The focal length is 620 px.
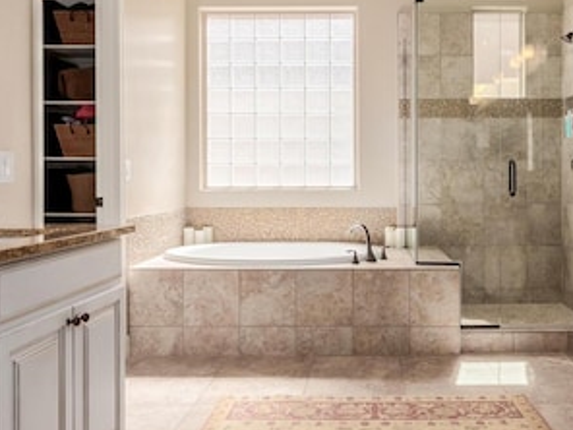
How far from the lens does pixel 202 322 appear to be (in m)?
3.68

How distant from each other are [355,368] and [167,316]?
44.7 inches

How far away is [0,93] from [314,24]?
2.71 meters

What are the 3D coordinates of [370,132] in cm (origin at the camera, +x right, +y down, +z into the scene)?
(63, -61, 448)

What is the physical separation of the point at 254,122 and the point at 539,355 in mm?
2562

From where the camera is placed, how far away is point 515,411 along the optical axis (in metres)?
2.66

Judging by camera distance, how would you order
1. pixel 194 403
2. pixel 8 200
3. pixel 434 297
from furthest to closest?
pixel 434 297
pixel 194 403
pixel 8 200

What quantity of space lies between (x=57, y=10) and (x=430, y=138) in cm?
244

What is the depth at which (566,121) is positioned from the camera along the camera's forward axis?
3954 mm

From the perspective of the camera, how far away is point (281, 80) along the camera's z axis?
4640 mm

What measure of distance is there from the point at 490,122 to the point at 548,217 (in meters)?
0.76

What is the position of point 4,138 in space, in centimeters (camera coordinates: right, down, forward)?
(-101, -29, 241)

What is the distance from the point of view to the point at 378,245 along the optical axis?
4.45 m

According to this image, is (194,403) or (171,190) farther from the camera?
(171,190)

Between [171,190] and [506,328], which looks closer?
[506,328]

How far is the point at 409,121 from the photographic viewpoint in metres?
4.38

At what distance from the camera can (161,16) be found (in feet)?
13.3

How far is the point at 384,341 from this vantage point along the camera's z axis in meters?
3.56

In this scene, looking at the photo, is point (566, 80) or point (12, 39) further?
point (566, 80)

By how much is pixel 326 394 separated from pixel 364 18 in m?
2.73

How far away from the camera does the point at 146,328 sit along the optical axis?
12.2 ft

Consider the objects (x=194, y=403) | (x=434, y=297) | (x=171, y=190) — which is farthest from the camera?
(x=171, y=190)

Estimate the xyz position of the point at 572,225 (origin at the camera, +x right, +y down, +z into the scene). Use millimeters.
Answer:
(1904, 72, 3920)
